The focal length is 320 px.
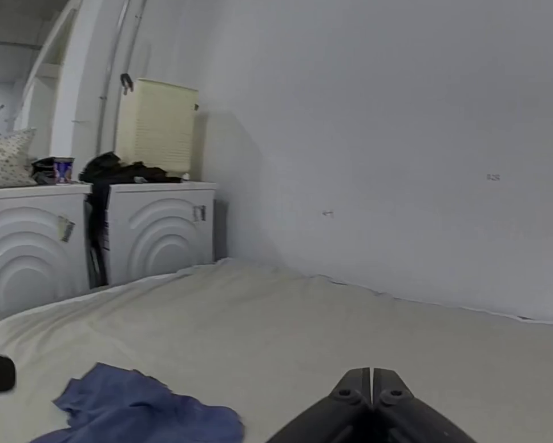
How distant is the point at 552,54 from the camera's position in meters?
0.712

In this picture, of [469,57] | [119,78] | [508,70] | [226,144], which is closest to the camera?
[508,70]

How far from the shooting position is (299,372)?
0.616m

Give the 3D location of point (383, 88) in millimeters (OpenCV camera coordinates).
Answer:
(390, -521, 1145)

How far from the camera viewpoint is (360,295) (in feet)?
3.518

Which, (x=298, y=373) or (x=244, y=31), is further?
(x=244, y=31)

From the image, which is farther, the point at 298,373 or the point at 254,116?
the point at 254,116

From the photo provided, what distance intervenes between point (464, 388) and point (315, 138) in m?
1.122

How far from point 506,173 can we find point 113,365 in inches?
48.16

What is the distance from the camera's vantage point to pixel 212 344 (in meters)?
0.726

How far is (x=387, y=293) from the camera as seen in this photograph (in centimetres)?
108.3

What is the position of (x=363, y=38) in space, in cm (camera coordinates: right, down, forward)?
(31.7, -77.1, 118.9)

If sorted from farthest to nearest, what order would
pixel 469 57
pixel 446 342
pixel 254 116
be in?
1. pixel 254 116
2. pixel 469 57
3. pixel 446 342

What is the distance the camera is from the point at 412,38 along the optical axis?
1.050 metres

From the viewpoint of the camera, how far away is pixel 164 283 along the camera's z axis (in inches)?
44.64

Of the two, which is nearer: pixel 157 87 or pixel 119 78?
pixel 157 87

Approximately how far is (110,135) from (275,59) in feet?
3.956

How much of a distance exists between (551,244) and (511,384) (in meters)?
0.578

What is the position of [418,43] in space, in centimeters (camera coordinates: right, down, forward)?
(49.4, -69.5, 103.8)

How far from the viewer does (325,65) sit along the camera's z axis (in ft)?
4.332

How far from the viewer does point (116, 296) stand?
0.970m

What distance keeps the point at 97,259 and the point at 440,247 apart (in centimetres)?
135.2

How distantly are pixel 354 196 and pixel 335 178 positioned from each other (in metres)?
0.120
